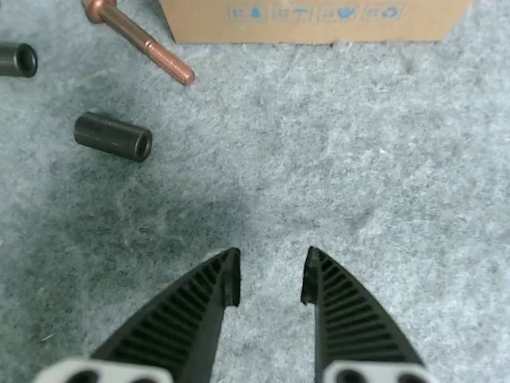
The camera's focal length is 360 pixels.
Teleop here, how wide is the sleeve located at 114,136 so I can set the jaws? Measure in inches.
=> Something like 0.7 inches.
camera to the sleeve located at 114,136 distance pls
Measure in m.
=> That's 0.180 metres.
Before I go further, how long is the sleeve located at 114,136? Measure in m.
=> It's 0.039 metres long.
